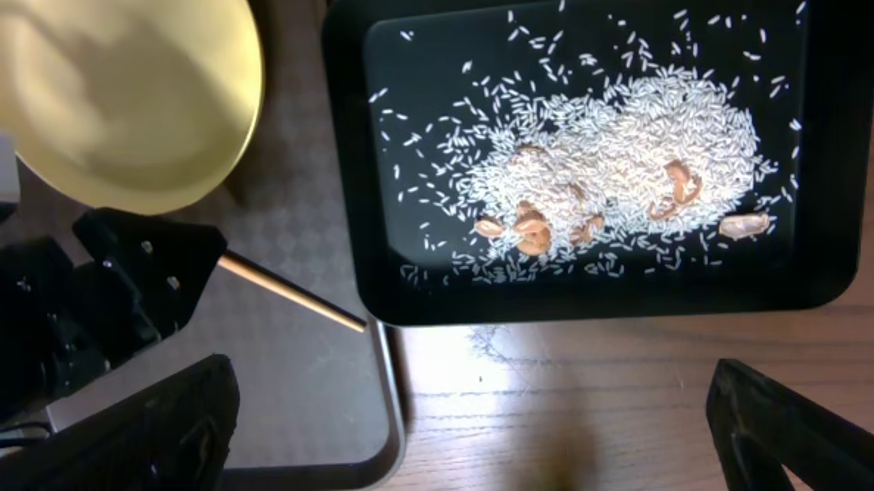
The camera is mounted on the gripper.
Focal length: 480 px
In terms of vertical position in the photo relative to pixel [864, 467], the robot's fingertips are further up.
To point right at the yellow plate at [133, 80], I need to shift 21.4 cm to the left and 3.0 cm up.
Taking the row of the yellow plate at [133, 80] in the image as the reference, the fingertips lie below it.
